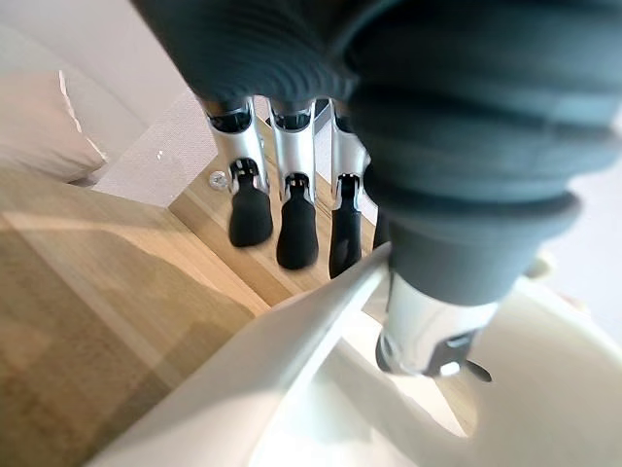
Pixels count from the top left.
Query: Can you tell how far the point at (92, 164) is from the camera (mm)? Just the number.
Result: 576
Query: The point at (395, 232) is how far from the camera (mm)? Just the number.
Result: 60
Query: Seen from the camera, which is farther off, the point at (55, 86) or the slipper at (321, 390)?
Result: point at (55, 86)
